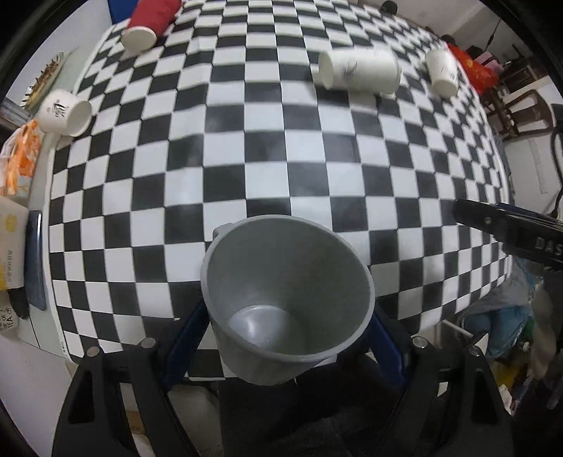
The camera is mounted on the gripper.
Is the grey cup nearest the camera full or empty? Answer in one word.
Empty
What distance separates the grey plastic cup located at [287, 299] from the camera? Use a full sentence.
The z-distance from the camera to the grey plastic cup located at [287, 299] is 5.9 inches.
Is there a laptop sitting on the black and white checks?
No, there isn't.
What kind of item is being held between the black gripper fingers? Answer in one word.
Cup
